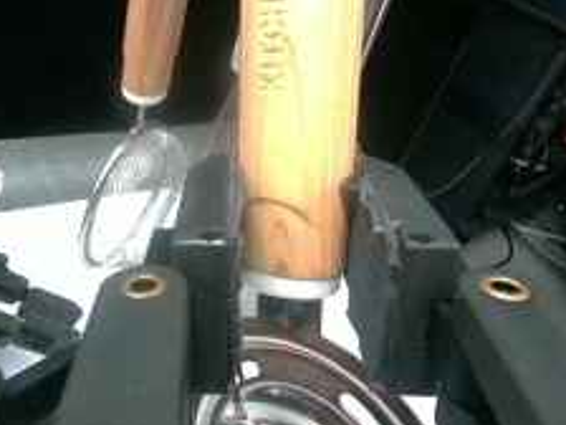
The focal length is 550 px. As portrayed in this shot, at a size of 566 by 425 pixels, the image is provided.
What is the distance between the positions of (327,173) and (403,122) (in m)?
1.682

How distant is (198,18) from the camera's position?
4.774 ft

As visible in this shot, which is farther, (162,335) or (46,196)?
(46,196)

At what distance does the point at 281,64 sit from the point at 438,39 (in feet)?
5.180

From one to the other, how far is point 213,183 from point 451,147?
5.255 feet

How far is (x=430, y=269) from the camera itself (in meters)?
0.078

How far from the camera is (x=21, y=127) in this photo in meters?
1.396

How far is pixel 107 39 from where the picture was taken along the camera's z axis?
1.361 meters

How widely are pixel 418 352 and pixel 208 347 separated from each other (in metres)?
0.030

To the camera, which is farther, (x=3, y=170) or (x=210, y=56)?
(x=210, y=56)

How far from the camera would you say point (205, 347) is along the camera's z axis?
0.262 ft

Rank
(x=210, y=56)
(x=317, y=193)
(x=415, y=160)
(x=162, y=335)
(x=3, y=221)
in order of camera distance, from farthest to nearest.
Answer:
(x=415, y=160) > (x=210, y=56) > (x=3, y=221) > (x=317, y=193) > (x=162, y=335)

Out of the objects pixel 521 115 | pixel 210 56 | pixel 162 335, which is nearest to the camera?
pixel 162 335

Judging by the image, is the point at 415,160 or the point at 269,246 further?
the point at 415,160

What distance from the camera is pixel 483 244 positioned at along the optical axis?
1.852 m

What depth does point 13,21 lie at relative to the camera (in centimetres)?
119.9

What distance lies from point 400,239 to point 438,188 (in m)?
1.645

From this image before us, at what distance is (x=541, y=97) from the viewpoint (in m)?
1.375

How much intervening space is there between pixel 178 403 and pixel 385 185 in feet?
0.179

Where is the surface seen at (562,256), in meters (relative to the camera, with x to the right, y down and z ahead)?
(0.915, 0.142, 1.904)

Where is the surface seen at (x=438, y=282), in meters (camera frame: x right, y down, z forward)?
(0.021, 0.009, 0.079)

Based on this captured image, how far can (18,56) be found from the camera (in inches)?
49.67

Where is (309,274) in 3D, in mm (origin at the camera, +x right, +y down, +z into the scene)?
(5, 11, 103)
